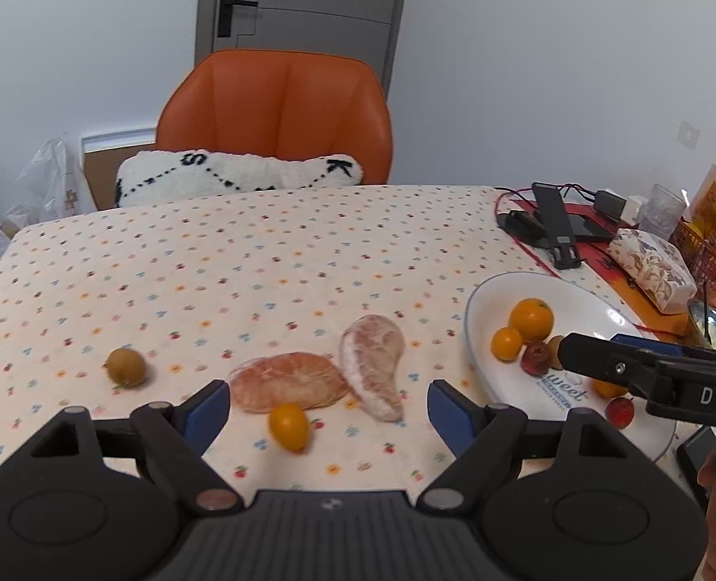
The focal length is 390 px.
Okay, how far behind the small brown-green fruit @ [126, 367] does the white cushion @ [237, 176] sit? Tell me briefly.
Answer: 17.9 inches farther.
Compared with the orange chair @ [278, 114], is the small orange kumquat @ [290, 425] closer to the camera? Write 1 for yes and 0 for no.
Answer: 1
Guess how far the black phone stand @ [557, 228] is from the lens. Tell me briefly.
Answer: Estimated at 17.8 inches.
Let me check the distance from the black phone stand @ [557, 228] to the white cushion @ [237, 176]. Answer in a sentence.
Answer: They're about 21.2 inches apart.
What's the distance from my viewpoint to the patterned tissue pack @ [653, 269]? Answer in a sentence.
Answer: It's 16.5 inches away.
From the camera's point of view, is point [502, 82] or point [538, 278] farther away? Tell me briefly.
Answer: Looks like point [502, 82].
